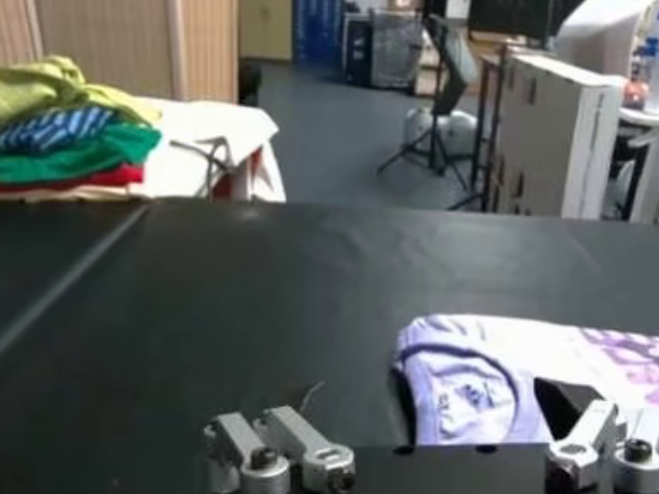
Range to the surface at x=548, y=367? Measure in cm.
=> 36.8
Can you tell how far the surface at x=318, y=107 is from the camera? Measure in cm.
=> 518.9
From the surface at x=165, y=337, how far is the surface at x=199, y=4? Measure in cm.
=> 207.4
